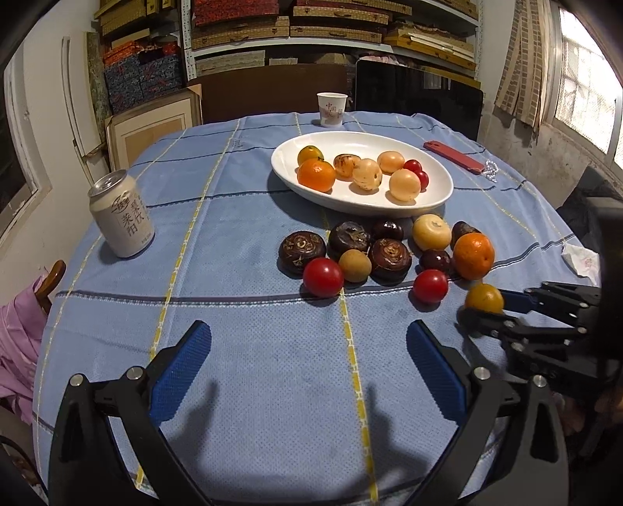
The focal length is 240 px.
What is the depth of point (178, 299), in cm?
19.2
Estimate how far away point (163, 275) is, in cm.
21.0
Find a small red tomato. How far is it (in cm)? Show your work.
Location: (323, 278)
Endpoints: (303, 277), (343, 277)
Size in the image = 343 - 303 = 40 px
Physical size ~ 3.2 cm
Depth = focal length * physical size / size in the image = 240 * 3.2 / 40 = 19.2 cm
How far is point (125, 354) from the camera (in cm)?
14.8
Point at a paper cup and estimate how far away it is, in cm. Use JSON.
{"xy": [331, 104], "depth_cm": 46.9}
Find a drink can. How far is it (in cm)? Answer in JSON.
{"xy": [117, 208], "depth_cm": 18.4}
